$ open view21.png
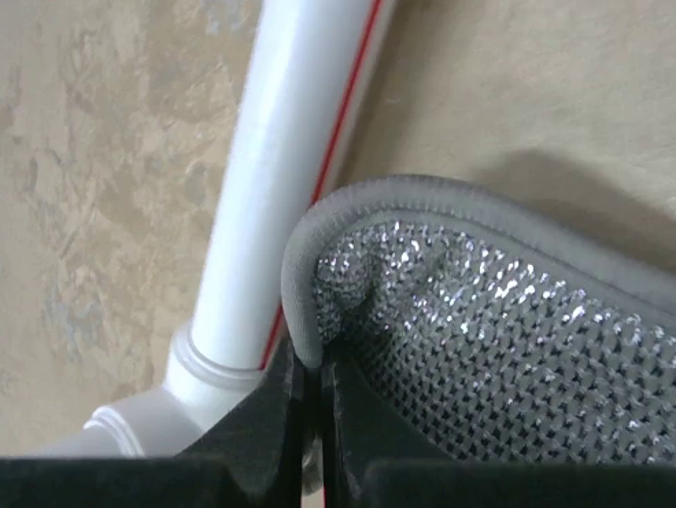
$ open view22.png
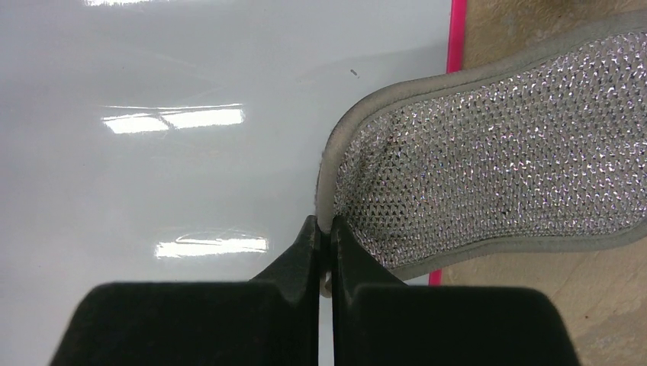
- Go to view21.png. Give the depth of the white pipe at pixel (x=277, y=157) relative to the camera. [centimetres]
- About 12.9 cm from the camera.
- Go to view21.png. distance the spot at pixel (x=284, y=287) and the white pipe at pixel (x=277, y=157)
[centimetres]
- roughly 2.8 cm
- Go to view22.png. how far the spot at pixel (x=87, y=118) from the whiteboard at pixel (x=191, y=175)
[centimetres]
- Looks like 5.1 cm.
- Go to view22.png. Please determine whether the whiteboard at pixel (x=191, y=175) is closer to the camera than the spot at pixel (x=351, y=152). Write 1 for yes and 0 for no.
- 0
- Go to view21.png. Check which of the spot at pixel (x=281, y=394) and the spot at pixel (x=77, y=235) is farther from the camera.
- The spot at pixel (x=77, y=235) is farther.
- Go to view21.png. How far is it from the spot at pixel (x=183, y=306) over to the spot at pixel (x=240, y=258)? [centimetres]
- I'd say 7.9 cm.
